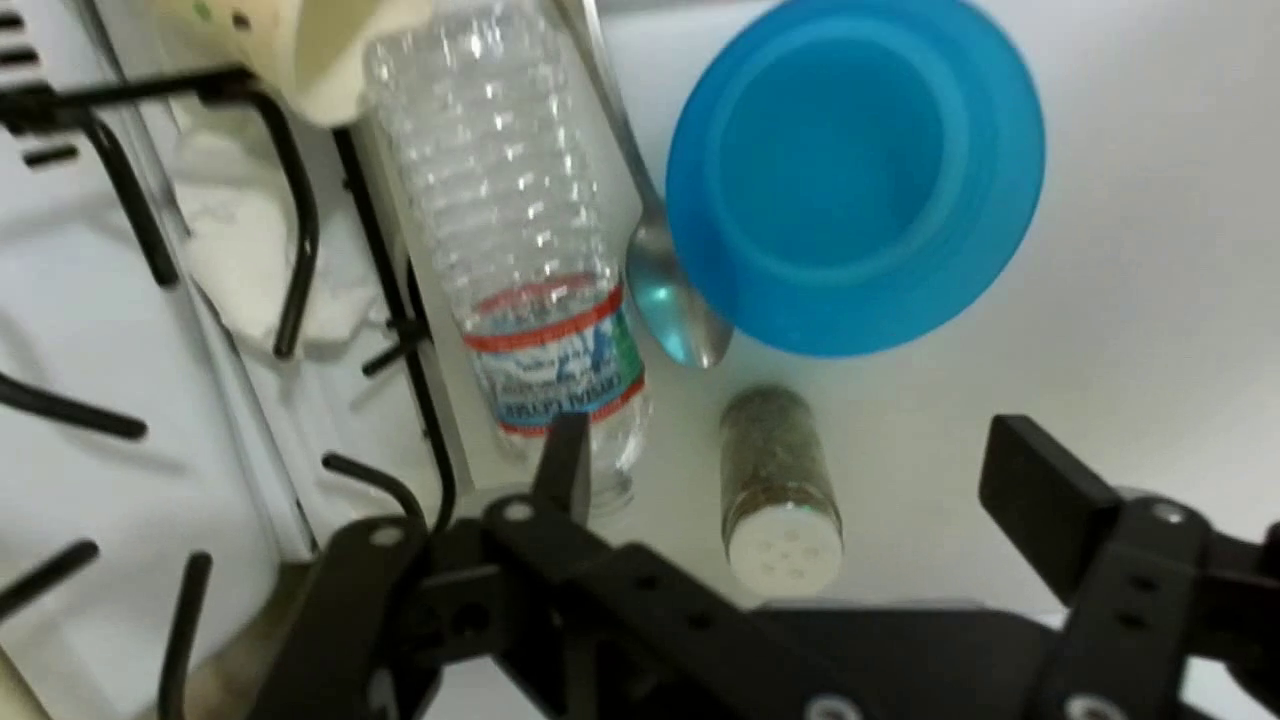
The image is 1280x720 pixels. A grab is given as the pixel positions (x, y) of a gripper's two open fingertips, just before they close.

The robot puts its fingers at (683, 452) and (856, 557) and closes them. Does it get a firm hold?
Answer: Yes

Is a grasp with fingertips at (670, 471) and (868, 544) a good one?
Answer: Yes

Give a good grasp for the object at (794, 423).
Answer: [[692, 492], [857, 503]]

